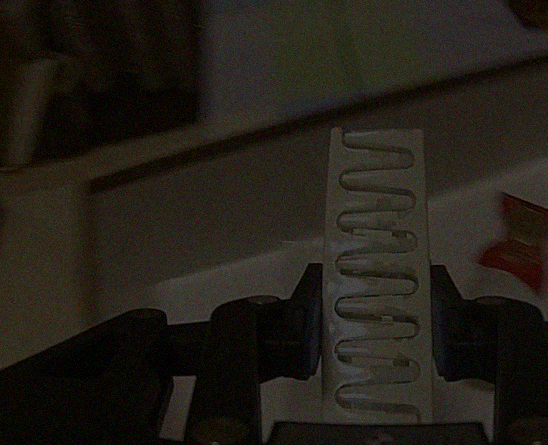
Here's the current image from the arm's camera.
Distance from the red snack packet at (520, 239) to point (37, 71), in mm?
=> 1189 mm
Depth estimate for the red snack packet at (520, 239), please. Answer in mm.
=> 325 mm
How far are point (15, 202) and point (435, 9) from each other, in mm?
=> 730 mm
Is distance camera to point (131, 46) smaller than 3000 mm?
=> Yep
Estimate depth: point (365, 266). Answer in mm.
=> 131 mm
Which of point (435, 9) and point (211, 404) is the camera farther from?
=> Point (435, 9)
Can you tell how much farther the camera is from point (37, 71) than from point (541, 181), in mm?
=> 811 mm
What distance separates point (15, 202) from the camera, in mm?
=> 858 mm
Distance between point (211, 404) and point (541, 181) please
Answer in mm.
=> 370 mm
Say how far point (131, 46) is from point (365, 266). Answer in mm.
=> 1600 mm
